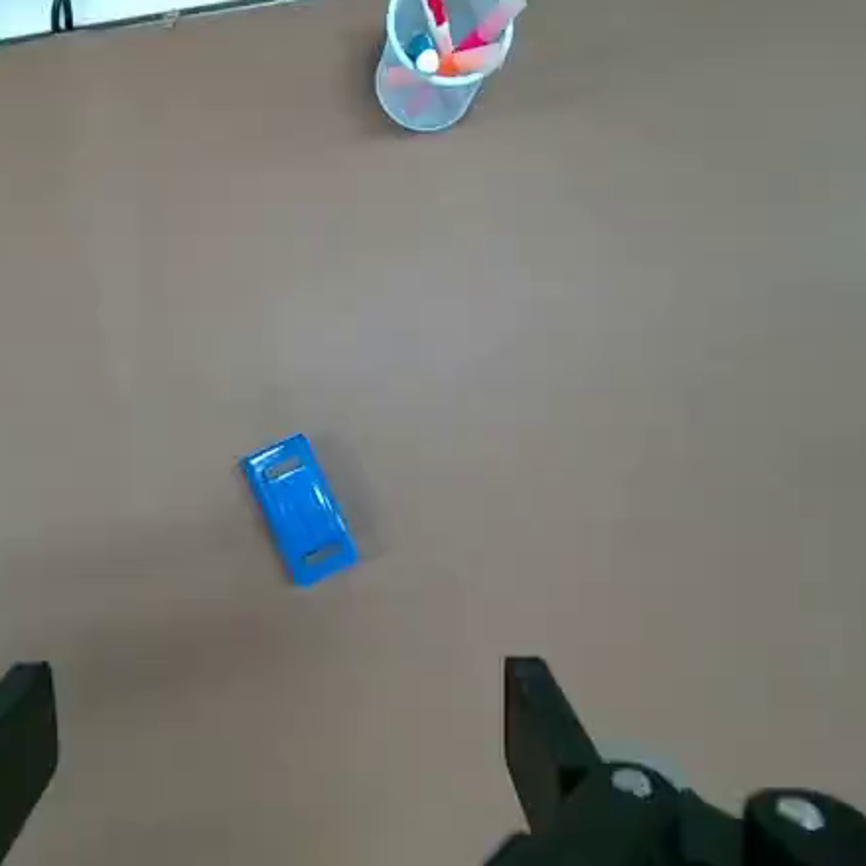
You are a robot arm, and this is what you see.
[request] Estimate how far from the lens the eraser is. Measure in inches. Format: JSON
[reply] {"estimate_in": 22.7}
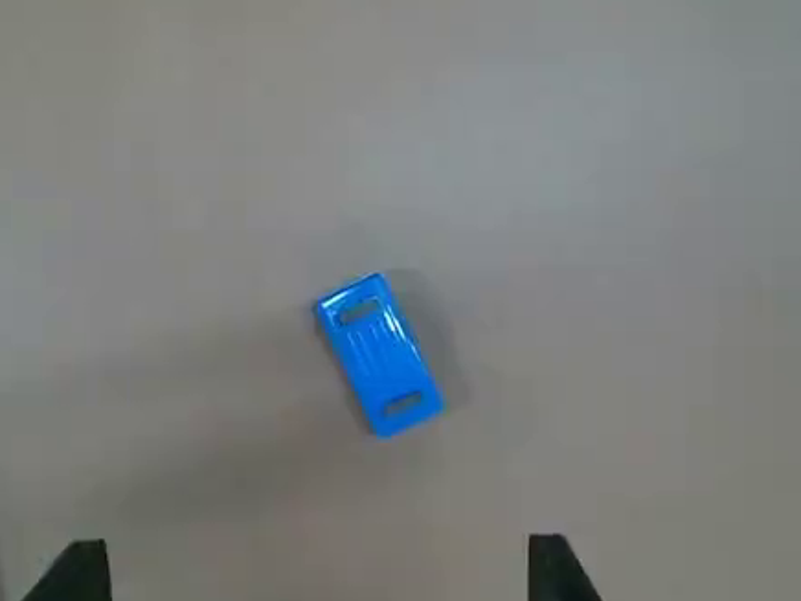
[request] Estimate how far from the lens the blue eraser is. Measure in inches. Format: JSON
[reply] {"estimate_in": 19.3}
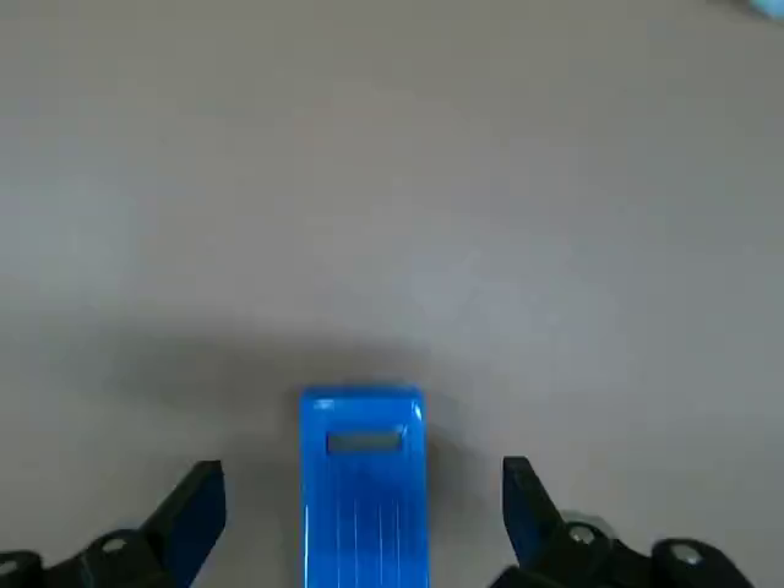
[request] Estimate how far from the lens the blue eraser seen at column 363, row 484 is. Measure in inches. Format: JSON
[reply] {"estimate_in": 7.4}
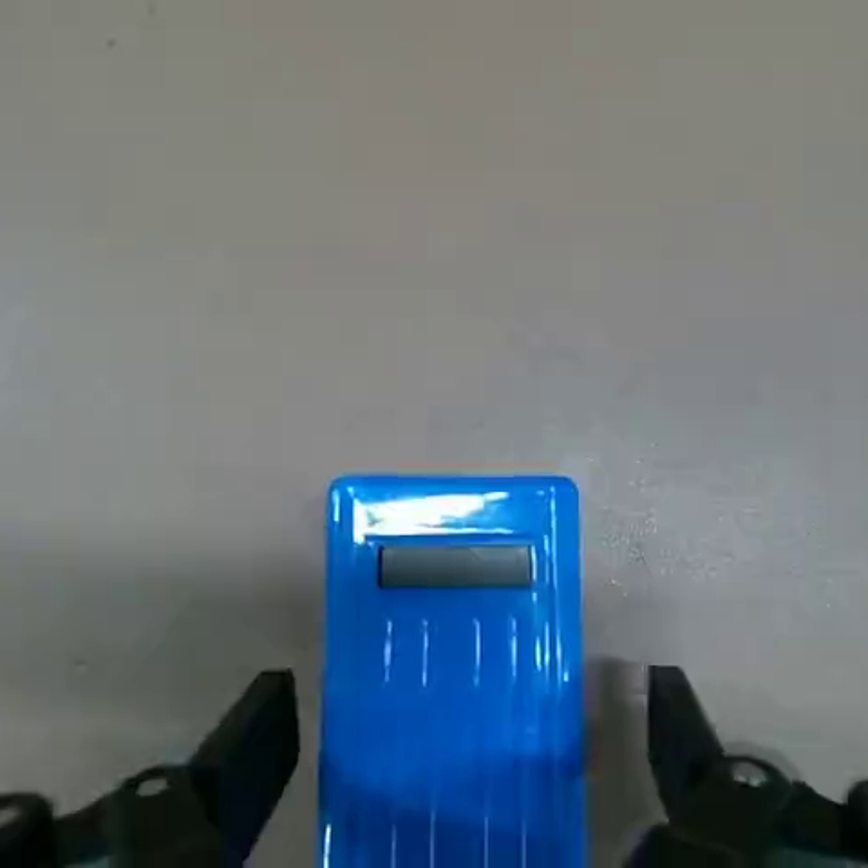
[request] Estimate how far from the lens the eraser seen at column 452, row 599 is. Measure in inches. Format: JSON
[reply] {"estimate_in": 5.3}
